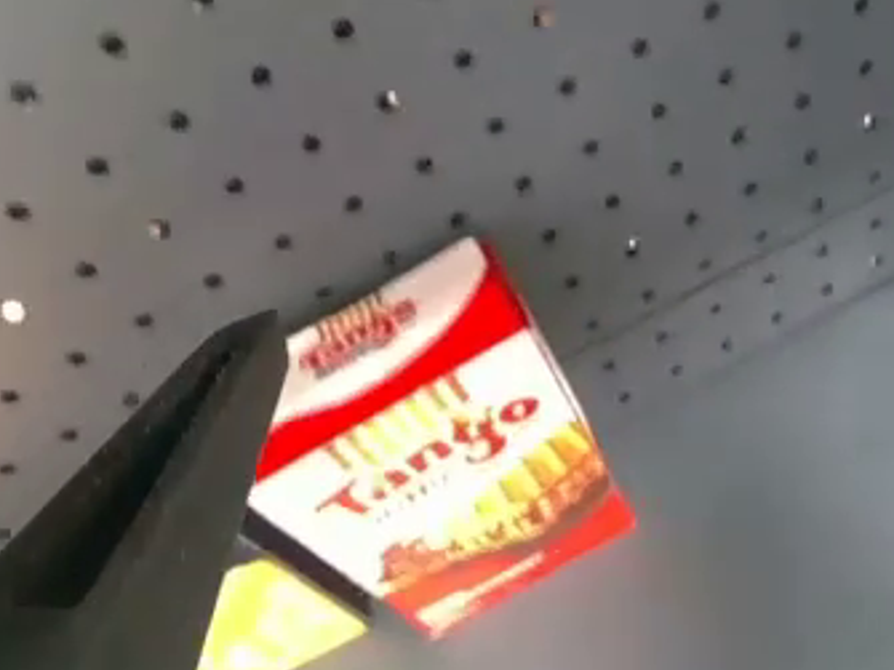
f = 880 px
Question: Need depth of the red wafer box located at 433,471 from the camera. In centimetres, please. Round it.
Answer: 28 centimetres.

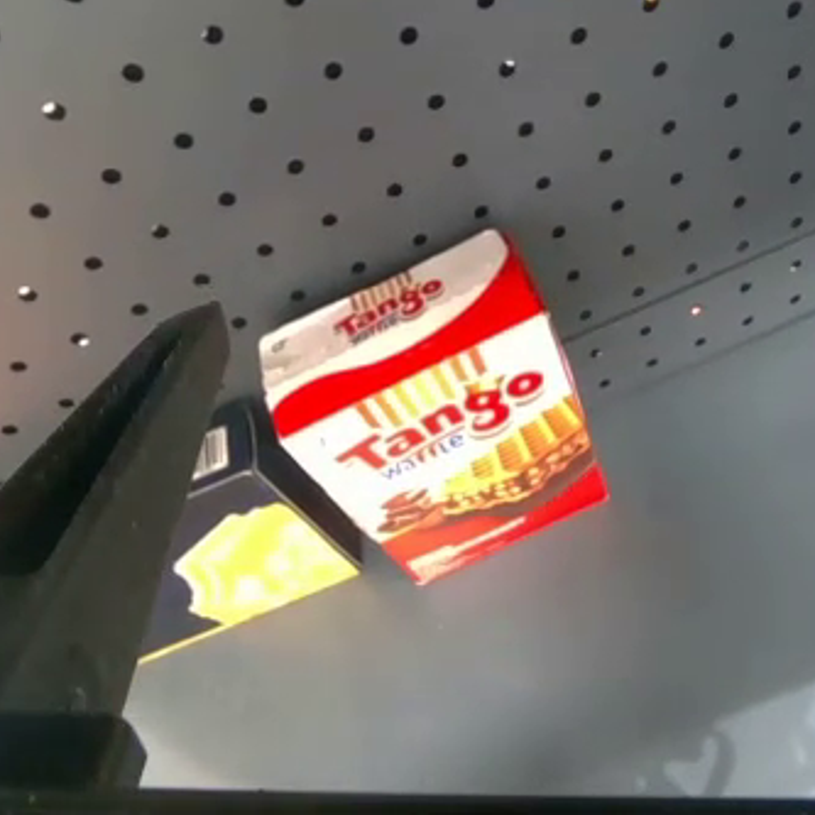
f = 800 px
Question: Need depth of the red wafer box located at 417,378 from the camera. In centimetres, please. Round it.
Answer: 26 centimetres.

